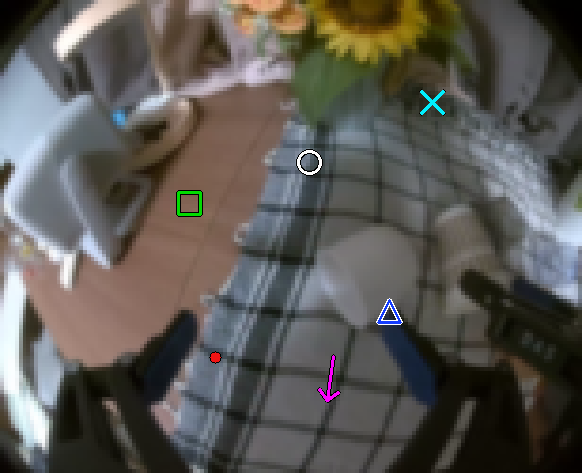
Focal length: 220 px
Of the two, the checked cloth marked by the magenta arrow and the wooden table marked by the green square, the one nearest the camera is the checked cloth.
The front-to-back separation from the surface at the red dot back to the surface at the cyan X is 0.100 m.
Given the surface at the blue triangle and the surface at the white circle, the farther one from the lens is the surface at the white circle.
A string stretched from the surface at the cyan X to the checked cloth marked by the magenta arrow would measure 0.483 m.
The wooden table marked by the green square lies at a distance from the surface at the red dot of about 0.187 m.
